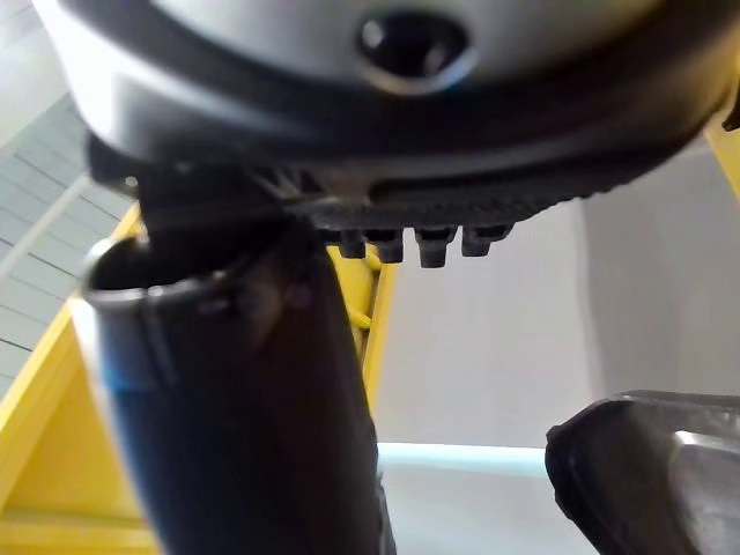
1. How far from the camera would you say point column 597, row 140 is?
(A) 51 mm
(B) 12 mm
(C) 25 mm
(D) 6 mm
(A)
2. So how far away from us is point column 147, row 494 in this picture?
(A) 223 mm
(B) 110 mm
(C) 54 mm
(C)
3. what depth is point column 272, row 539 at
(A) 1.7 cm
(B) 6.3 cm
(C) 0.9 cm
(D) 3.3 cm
(B)
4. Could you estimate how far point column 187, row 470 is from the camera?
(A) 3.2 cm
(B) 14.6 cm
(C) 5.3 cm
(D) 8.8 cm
(C)
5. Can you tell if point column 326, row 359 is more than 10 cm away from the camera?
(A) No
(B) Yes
(A)
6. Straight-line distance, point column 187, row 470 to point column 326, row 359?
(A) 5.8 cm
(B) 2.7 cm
(B)
